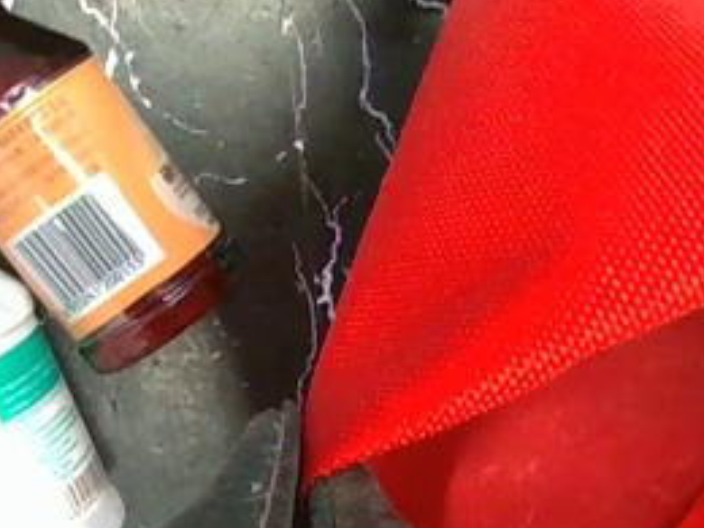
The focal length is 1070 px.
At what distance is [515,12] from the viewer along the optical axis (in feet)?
0.527

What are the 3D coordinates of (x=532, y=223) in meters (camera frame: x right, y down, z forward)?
(0.022, -0.005, 0.132)

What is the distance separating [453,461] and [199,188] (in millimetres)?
121

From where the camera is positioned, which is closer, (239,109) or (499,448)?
(499,448)

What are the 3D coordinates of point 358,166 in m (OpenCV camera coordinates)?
(0.002, -0.025, 0.278)

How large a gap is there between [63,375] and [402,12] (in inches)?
5.01

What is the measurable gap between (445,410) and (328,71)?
16.9 cm

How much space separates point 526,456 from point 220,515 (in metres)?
0.089

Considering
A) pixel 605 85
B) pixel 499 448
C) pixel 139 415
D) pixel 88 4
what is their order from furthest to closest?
pixel 139 415, pixel 88 4, pixel 499 448, pixel 605 85

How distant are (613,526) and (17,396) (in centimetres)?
12.8

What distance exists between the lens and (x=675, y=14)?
5.71 inches

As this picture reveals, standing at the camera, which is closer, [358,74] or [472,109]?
[472,109]

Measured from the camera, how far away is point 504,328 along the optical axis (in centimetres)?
12.1

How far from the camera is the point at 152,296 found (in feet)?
0.750

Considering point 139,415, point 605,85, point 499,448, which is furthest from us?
point 139,415

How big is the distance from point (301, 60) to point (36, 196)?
3.21 inches

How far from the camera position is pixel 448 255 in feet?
0.456

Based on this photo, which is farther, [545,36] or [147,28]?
[147,28]

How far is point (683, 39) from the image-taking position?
0.140 m

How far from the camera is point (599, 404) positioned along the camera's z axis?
18.7 centimetres

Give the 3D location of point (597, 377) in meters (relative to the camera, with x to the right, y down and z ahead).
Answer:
(0.043, 0.020, 0.187)

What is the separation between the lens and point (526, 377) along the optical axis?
116mm

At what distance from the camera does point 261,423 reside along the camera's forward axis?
142mm
